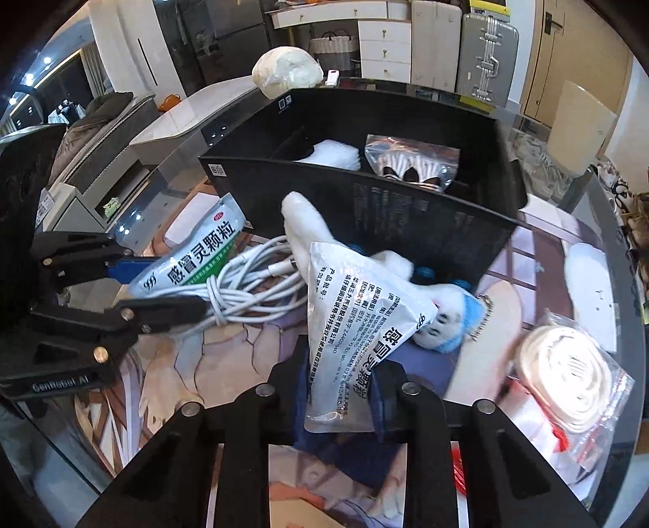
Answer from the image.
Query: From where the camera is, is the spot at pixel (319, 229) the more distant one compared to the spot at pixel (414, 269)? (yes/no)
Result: No
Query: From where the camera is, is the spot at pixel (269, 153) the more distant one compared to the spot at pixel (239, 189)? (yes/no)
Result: Yes
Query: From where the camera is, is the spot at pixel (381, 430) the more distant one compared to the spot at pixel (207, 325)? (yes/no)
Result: No
